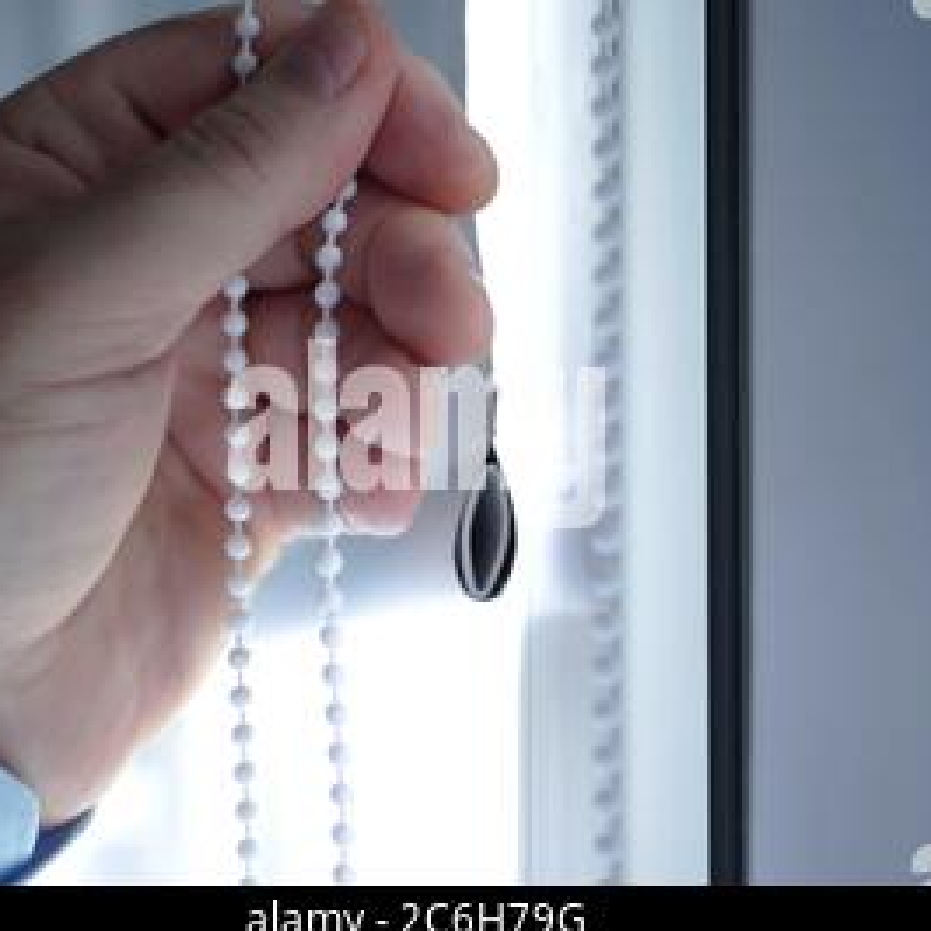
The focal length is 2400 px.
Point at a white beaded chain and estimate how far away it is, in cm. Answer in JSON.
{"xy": [334, 519], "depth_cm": 38.9}
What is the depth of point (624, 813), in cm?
42.7
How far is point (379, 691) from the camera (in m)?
0.448
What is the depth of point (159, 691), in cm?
45.1
